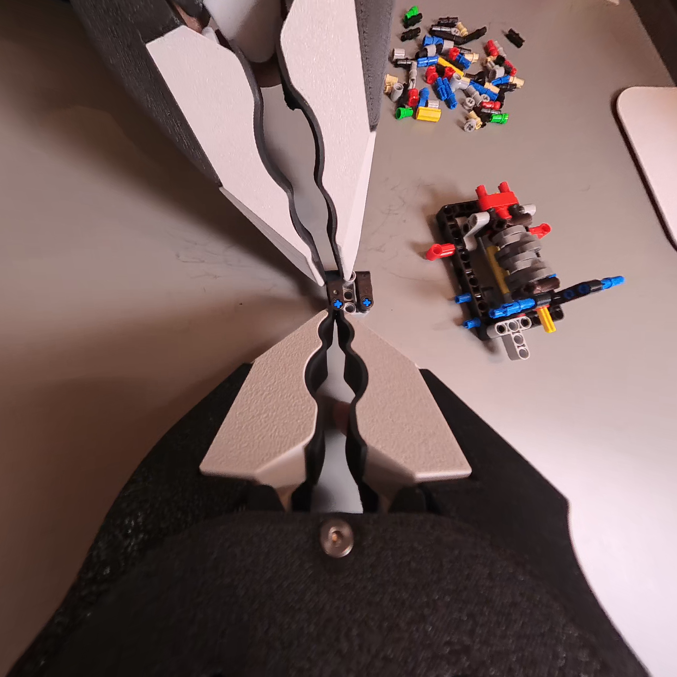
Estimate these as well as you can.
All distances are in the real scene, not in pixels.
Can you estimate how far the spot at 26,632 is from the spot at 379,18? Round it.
Approx. 26 cm
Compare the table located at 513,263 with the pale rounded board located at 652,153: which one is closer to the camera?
The table
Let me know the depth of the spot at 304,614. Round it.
Approx. 4 cm
